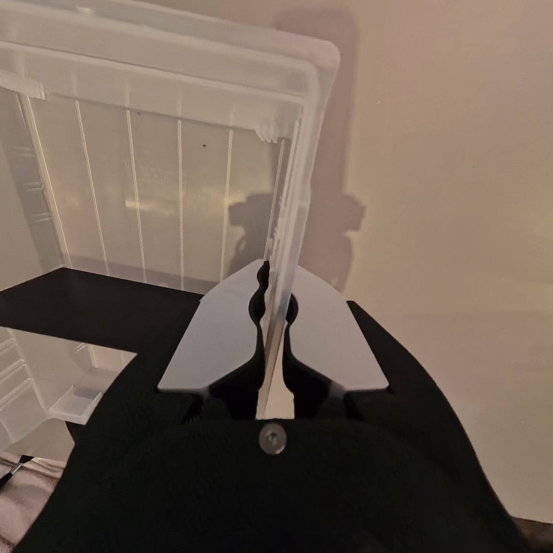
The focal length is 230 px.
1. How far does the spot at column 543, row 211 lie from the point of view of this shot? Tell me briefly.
Roughly 153 mm from the viewpoint.
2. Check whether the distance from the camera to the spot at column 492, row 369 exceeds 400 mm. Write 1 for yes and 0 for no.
0
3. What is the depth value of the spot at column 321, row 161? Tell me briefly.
154 mm from the camera.
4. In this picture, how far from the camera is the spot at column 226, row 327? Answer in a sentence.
That's 83 mm.
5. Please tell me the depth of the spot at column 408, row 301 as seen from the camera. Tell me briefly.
192 mm from the camera.
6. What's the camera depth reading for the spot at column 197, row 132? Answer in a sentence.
It's about 155 mm away.
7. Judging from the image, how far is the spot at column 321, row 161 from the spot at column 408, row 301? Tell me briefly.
Roughly 131 mm.
